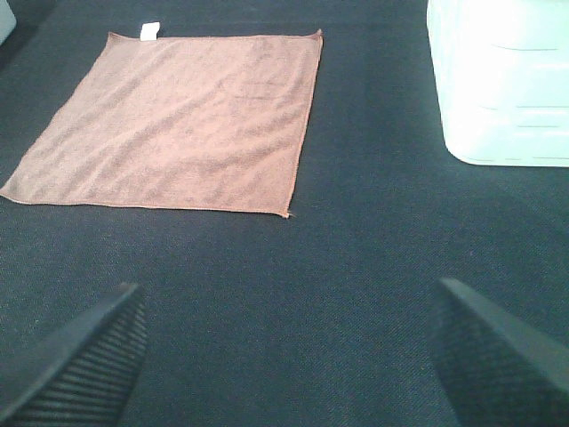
From where the camera is, is the spot at pixel 500,94 the more distant one compared to the spot at pixel 333,165? Answer in JSON.
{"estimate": false}
Measure how much further back the spot at pixel 431,171 is relative to the spot at pixel 500,304. Measure in centimeters. Answer in JSON.
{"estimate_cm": 9.6}
Okay, the spot at pixel 257,307 versus the spot at pixel 77,20: which one's closer to the camera? Answer in JSON.
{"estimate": "spot at pixel 257,307"}
Now find how far the spot at pixel 257,307 is from the spot at pixel 333,165. Measure in centimeters. Answer in JSON.
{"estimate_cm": 17.9}
Give me the range from the camera to the spot at pixel 471,12. Measure in centimeters. Answer in JSON.
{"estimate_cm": 38.5}
How far is the spot at pixel 500,304 located from the spot at pixel 77,20, in centimeters? Answer in JSON.
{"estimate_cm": 72.1}
